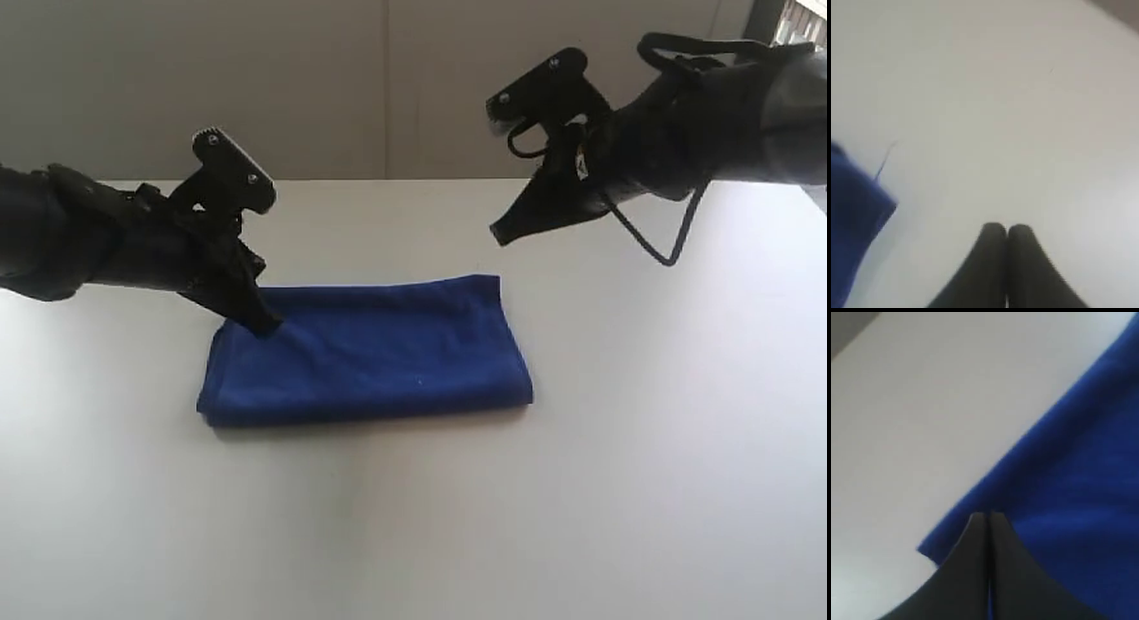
the point at 920,256 behind the point at 957,301 (depth) (centimeters) = 17.5
distance from the point at 894,17 to the point at 957,301 (centimeters) = 27.4
camera range gap the point at 894,17 over the point at 852,281 (centimeters) = 7.8
line length the point at 1022,242 to the point at 1061,86 (centimeters) = 25.4
the point at 995,192 z distance from camera (centimeters) = 28.4
the point at 1061,86 distance from viewpoint (centimeters) = 34.0
